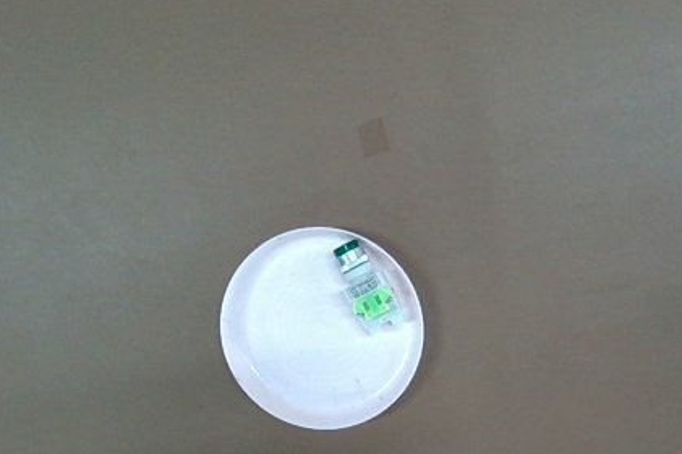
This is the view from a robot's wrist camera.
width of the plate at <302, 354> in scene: 184 millimeters
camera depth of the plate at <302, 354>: 586 millimeters
